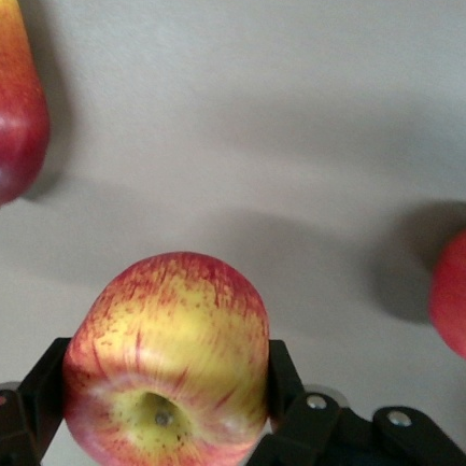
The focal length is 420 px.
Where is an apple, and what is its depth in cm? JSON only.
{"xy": [166, 361], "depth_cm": 11.9}
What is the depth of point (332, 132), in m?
0.23
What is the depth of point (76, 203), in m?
0.27
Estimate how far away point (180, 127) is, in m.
0.24
